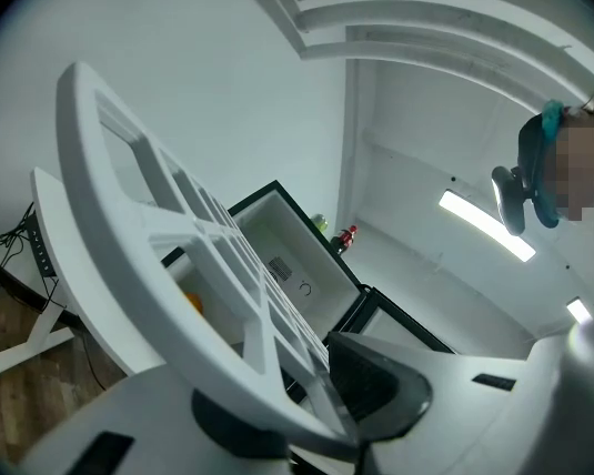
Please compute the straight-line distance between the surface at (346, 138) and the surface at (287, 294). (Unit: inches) ~65.3 inches
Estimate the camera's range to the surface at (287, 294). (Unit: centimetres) ~56.4 centimetres
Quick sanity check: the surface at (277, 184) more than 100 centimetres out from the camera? No
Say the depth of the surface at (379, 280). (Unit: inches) ~91.8 inches
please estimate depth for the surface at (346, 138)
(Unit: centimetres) ~154.3 centimetres
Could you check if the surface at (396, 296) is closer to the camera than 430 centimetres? Yes
